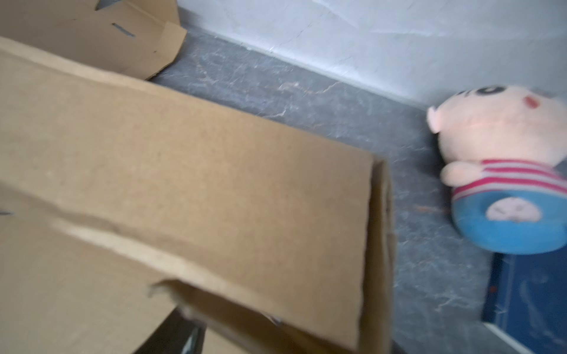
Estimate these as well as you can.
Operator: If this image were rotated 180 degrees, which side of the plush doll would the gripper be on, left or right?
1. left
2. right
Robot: 2
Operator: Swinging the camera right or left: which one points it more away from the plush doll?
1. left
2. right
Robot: 1
